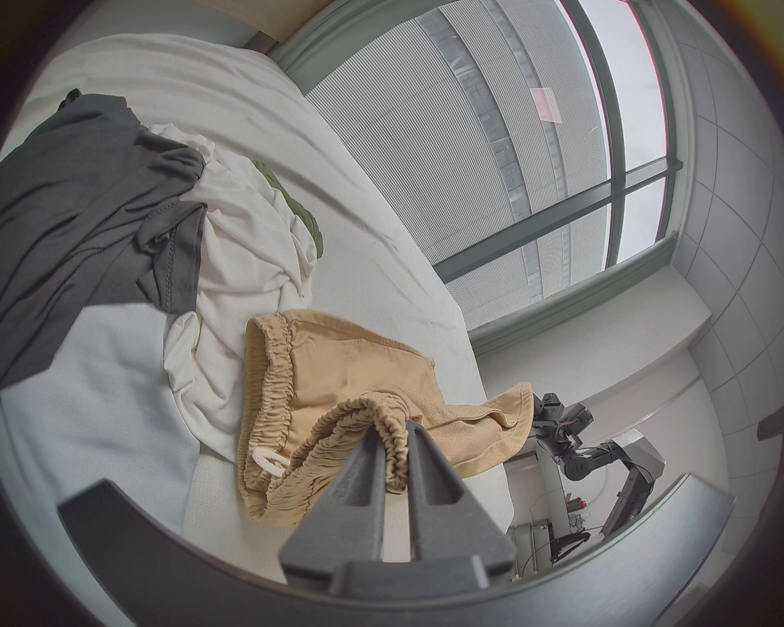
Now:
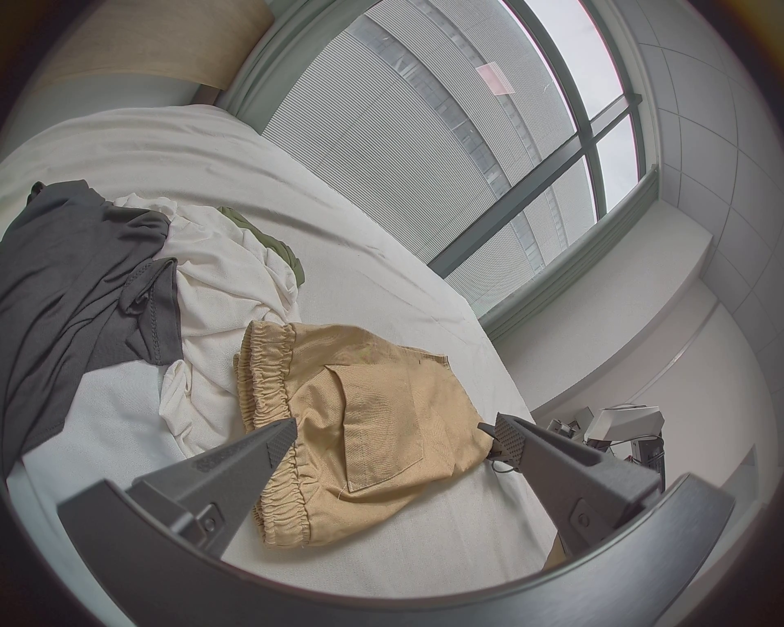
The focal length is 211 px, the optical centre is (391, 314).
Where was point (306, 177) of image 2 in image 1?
[339, 151]
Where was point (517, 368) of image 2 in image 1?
[493, 388]
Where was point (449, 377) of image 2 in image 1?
[432, 382]
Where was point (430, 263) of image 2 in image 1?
[435, 266]
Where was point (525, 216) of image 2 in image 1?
[537, 244]
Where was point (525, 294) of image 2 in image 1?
[517, 319]
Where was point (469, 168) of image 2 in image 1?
[497, 185]
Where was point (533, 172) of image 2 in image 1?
[557, 205]
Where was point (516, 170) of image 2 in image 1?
[541, 198]
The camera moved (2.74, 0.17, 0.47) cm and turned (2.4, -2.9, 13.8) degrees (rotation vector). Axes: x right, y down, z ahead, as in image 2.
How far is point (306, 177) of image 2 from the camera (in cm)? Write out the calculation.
Match in image 1: (339, 151)
Lens distortion: too large to triangulate
Depth ≈ 70.9 cm
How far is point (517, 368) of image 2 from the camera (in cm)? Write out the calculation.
Match in image 1: (493, 388)
Lens distortion: too large to triangulate
Depth ≈ 177.7 cm
